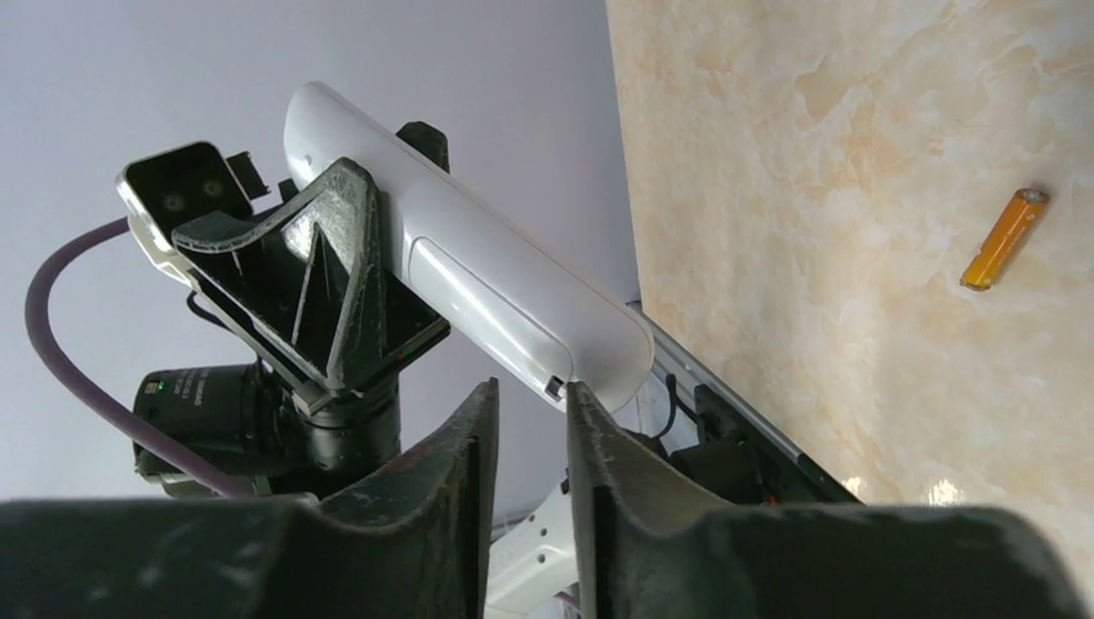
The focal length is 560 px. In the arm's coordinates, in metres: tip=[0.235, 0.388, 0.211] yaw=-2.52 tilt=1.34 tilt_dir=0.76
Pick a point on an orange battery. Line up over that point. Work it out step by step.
Orange battery: at (1023, 212)
Spot straight below the gripper: (621, 371)
Offset right in the picture ≈ -0.032 m, after correcting for the viewing angle (in raw pixels, the point is right of the landing spot)
Offset up in the picture ≈ -0.009 m, after correcting for the viewing angle (in raw pixels, the point is above the landing spot)
Picture right, in the arm's axes = (cos(yaw), sin(yaw)) = (cos(-2.52), sin(-2.52)) = (-0.813, -0.582)
Picture up, in the arm's axes = (-sin(yaw), cos(yaw)) = (0.582, -0.813)
Move = offset right * picture right + offset up * picture up = -0.032 * (-0.813, -0.582) + (-0.009) * (0.582, -0.813) = (0.021, 0.026) m
Goal = tip + move = (0.235, 0.388) + (0.021, 0.026) = (0.256, 0.414) m
Length of the move = sqrt(0.021^2 + 0.026^2) = 0.033 m
Lined up to begin with (within 0.02 m)? 0.033 >= 0.02, so no
